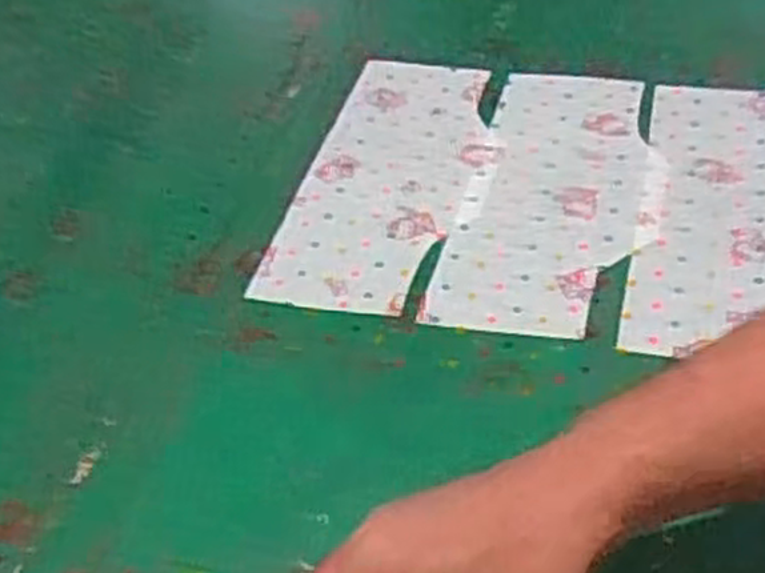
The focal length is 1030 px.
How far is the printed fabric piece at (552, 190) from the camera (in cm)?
70.3
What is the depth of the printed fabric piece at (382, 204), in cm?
72.9
